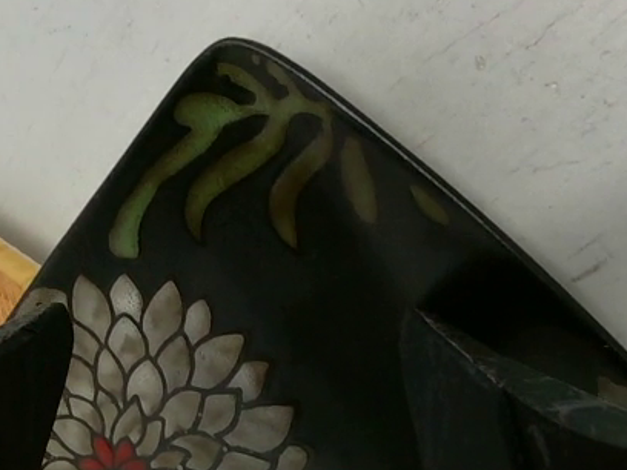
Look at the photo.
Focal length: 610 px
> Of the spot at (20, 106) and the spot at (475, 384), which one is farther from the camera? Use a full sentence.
Of the spot at (475, 384) and the spot at (20, 106), the more remote from the camera is the spot at (20, 106).
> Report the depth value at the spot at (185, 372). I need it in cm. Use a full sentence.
The distance from the camera to the spot at (185, 372) is 18.1 centimeters.
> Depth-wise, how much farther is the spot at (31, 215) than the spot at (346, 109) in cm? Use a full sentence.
The offset in depth of the spot at (31, 215) relative to the spot at (346, 109) is 10.2 centimeters.
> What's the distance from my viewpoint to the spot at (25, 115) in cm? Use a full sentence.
From where the picture was taken, the spot at (25, 115) is about 23.8 centimeters away.
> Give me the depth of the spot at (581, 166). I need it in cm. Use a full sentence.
Looking through the camera, the spot at (581, 166) is about 13.5 centimeters away.
